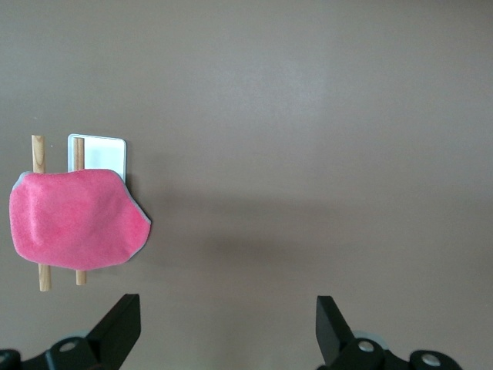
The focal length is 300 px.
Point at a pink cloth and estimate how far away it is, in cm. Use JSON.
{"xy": [78, 220], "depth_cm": 44.9}
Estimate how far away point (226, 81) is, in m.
0.513
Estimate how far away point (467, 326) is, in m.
0.567
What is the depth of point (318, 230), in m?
0.550
